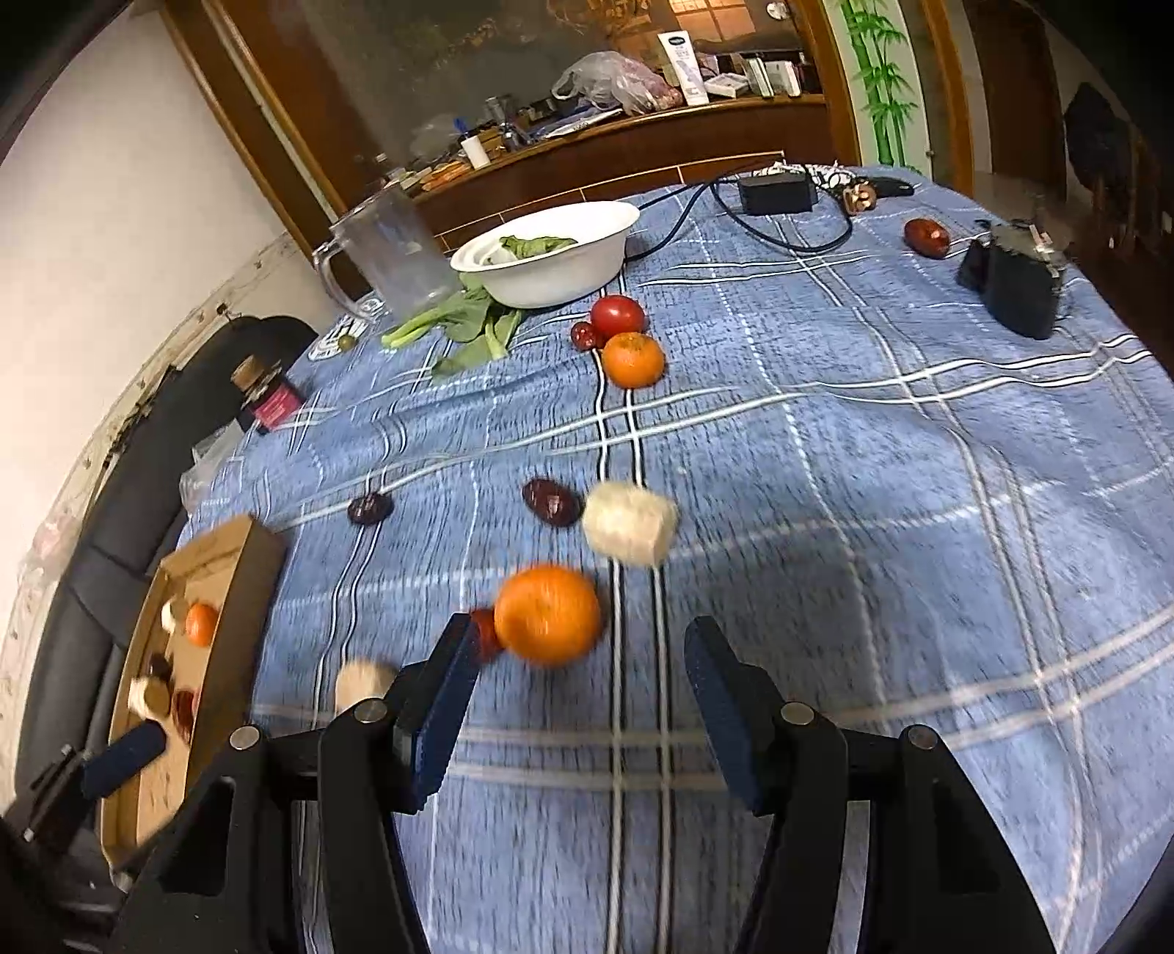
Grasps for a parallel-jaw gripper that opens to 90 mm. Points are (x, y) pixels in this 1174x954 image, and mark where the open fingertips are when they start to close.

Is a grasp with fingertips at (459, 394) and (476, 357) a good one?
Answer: No

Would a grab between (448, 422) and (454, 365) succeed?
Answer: Yes

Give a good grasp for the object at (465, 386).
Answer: [[437, 418], [471, 363]]

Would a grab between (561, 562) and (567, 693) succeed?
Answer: Yes

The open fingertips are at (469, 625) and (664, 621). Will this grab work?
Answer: No

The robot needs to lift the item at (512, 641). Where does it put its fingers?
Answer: [[557, 554], [566, 705]]

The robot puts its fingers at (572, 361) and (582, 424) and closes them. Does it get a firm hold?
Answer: No

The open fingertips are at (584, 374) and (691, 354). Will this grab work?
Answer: Yes

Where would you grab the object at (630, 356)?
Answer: [[603, 407], [673, 338]]

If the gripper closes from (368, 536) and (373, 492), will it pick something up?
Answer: Yes

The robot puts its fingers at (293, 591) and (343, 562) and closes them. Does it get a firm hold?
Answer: No

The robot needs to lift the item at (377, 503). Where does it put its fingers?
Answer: [[345, 558], [396, 470]]

